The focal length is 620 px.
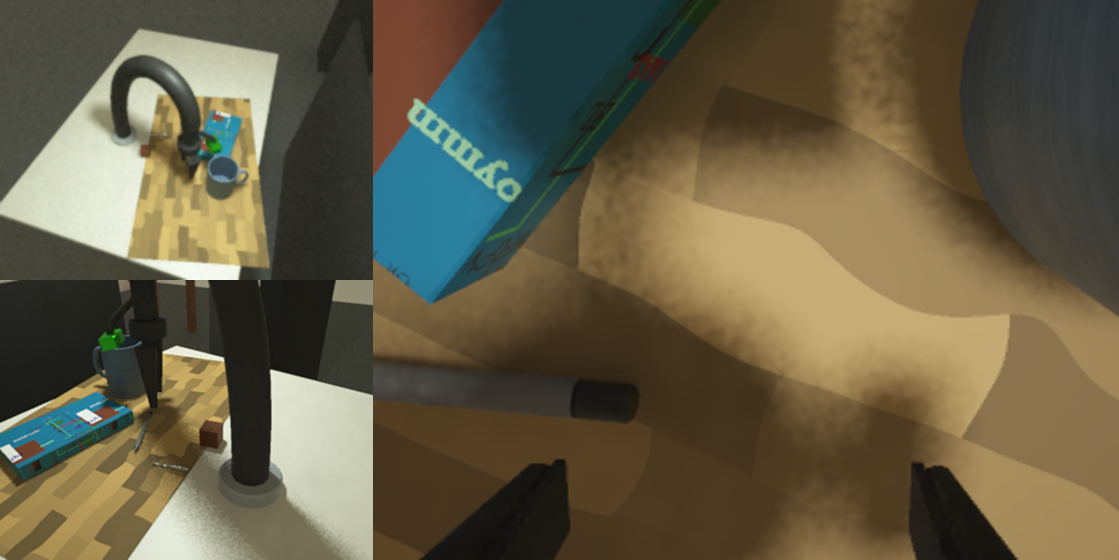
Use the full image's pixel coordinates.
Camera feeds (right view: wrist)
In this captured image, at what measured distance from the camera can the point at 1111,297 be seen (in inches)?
3.05

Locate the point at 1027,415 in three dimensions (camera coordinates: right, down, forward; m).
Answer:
(0.061, 0.029, 0.133)

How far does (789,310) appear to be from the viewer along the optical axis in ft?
0.438

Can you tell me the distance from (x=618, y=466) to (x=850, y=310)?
2.53 inches

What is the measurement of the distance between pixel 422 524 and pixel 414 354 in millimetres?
42

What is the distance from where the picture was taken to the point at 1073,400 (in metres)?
0.131

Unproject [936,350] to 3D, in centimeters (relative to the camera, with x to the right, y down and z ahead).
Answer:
(4.1, 1.5, 13.2)

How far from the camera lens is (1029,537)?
141 mm

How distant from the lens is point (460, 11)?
0.099m

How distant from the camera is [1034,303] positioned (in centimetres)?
12.7

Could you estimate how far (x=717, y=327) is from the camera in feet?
0.448

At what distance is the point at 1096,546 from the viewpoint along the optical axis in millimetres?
140

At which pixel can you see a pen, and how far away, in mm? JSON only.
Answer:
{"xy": [445, 386], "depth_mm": 139}

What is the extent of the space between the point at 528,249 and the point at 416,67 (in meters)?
0.045

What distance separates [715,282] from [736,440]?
0.121ft
